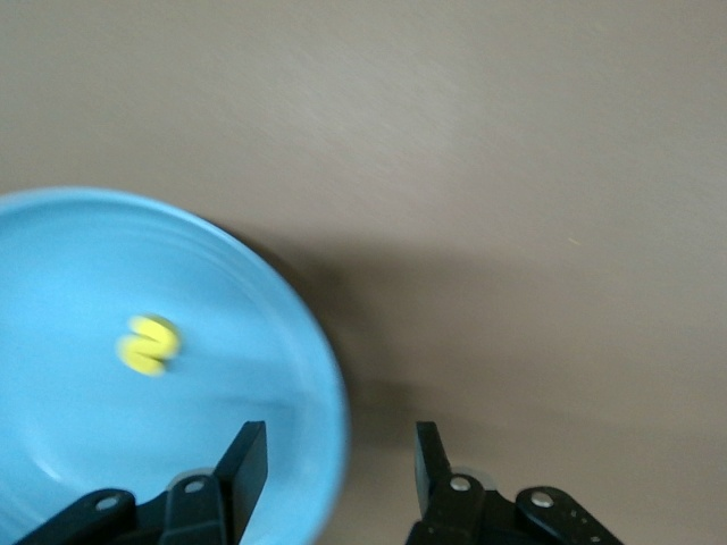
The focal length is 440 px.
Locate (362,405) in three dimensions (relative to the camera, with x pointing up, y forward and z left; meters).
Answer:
(-0.062, 0.212, 0.002)

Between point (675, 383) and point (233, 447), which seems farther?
point (675, 383)

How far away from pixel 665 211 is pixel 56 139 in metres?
0.270

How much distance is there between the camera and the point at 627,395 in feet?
0.706

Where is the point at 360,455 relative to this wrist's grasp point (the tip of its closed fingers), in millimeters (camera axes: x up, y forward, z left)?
(-26, 53, -7)

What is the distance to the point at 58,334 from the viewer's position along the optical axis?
0.639ft

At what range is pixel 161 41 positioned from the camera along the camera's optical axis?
0.179m

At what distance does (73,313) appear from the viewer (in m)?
0.193

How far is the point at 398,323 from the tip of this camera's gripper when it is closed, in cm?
6.3

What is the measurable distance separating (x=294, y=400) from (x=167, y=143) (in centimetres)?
12.5

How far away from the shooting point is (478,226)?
197 millimetres

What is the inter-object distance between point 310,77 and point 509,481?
215 mm

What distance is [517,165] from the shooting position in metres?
0.193

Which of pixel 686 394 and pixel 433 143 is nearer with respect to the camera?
pixel 433 143

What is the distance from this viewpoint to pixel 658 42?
18.4cm

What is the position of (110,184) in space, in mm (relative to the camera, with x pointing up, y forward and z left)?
(40, 190, 112)

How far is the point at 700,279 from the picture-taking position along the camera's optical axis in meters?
0.205

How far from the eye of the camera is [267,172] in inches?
7.50

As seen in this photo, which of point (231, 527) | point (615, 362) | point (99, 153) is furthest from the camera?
point (615, 362)

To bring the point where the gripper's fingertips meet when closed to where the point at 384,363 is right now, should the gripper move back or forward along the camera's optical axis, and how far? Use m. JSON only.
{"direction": "forward", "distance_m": 0.044}

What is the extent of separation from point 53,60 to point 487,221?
0.639ft

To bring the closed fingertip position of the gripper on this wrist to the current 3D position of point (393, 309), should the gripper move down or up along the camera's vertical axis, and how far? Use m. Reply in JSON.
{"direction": "up", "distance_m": 0.047}

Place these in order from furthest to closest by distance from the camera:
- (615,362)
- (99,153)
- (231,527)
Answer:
(615,362) → (99,153) → (231,527)

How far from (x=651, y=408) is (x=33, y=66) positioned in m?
0.320

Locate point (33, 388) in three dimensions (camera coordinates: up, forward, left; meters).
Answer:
(-0.051, 0.199, 0.152)

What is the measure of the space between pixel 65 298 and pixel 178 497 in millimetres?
127
